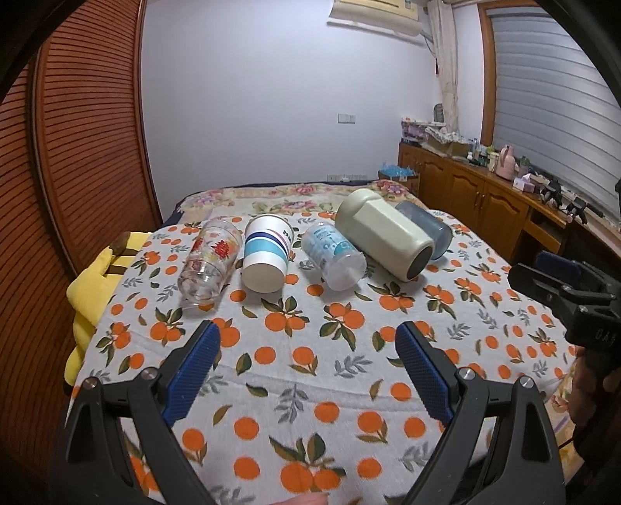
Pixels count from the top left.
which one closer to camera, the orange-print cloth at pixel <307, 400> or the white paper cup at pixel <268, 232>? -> orange-print cloth
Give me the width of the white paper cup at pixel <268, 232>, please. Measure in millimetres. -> 54
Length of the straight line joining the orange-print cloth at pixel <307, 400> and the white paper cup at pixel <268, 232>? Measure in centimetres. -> 19.7
